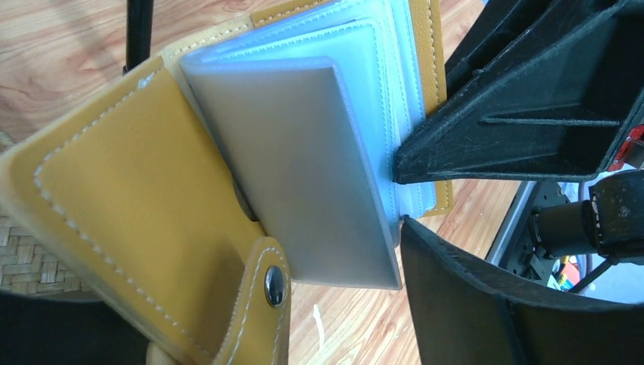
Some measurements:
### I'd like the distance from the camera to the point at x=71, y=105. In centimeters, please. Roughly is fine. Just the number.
21

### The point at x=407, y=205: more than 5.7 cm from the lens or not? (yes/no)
yes

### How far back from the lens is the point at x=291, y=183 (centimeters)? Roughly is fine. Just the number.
10

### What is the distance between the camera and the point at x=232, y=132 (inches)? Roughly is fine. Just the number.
4

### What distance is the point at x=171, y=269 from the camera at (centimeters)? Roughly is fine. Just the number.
7

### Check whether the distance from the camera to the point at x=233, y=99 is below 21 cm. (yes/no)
yes

